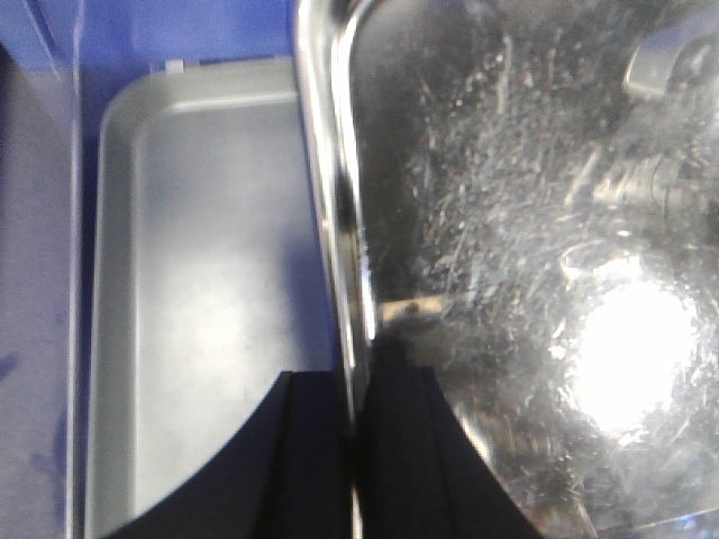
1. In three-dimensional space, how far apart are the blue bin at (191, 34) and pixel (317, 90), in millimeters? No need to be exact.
~133 millimetres
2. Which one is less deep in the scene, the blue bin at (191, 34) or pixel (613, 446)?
pixel (613, 446)
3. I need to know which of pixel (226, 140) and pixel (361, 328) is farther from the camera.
pixel (226, 140)
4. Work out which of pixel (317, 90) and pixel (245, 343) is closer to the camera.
pixel (317, 90)
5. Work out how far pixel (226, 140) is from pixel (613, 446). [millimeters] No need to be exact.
~197 millimetres
